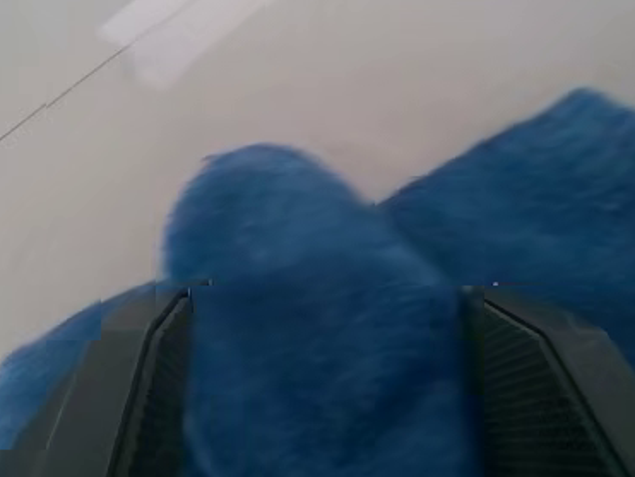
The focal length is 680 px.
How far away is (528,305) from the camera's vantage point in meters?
0.09

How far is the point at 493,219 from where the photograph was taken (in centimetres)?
11.4

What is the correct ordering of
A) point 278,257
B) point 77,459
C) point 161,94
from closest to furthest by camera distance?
1. point 77,459
2. point 278,257
3. point 161,94

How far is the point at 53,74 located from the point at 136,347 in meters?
0.18

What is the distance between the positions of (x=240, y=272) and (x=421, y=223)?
0.03m

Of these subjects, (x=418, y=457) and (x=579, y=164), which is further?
(x=579, y=164)

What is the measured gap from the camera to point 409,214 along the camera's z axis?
118 mm

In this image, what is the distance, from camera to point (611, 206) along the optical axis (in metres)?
0.11

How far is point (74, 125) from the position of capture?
203 mm

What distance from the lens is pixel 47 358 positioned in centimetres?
11.5

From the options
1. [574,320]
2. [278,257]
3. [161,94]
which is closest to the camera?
[574,320]

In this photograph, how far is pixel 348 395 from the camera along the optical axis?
0.09 metres

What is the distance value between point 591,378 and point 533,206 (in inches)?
1.87

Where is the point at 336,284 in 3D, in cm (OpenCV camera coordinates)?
(0.3, 0.7, 10.4)

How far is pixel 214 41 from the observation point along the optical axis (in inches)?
8.25

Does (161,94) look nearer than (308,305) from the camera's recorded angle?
No

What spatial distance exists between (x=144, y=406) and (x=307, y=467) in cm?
2.8

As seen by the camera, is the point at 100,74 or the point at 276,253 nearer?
the point at 276,253

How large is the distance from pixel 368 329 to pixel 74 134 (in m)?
0.14

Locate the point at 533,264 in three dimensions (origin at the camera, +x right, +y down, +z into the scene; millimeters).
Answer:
(33, 4, 107)

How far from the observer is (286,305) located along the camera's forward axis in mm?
103

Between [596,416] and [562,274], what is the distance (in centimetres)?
4.1

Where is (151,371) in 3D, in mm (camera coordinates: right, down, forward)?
(-18, 15, 73)
